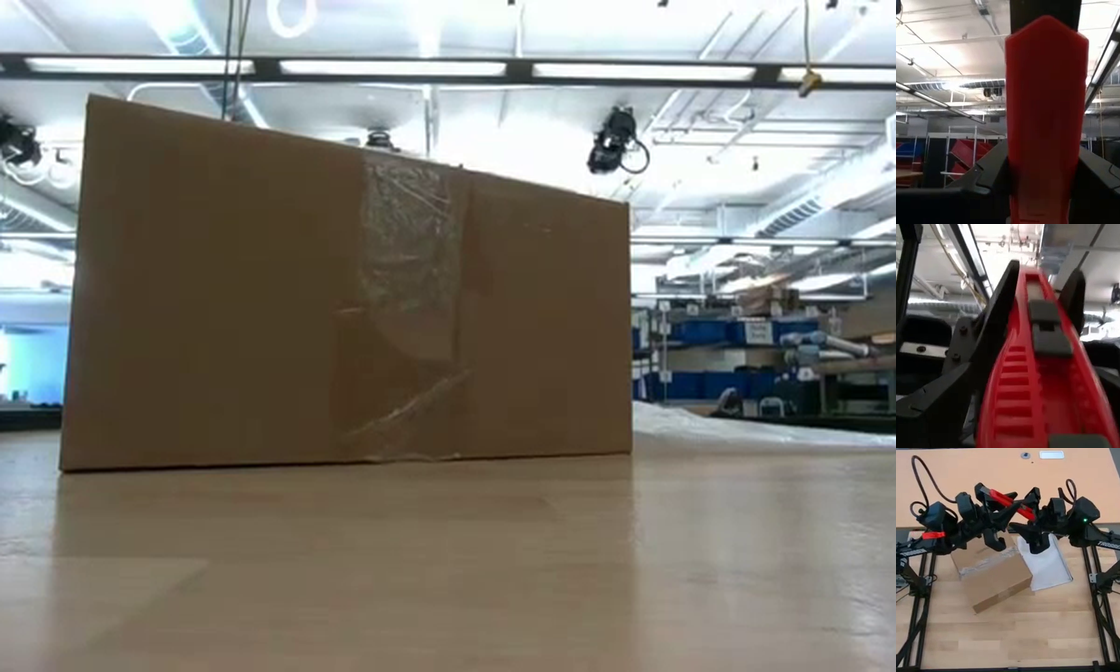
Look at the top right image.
Could you estimate how far the red cutter at (x=1043, y=118) is from the camera?
A: 7.0 centimeters B: 11.0 centimeters
A

What's the camera's distance to pixel (x=1068, y=172)?
A: 7.5 centimeters B: 11.9 centimeters C: 19.0 centimeters
A

Find the depth of pixel (x=1035, y=180).
A: 4.0 centimeters B: 7.7 centimeters
B

Can you tell how far pixel (x=1090, y=136) is from the camera?
A: 716.6 centimeters B: 1051.3 centimeters C: 1542.3 centimeters D: 488.5 centimeters
D

Tell me how far it is between pixel (x=1090, y=136) and the red cutter at (x=1043, y=118).
A: 526.7 centimeters B: 247.6 centimeters C: 1120.5 centimeters D: 2383.9 centimeters
A

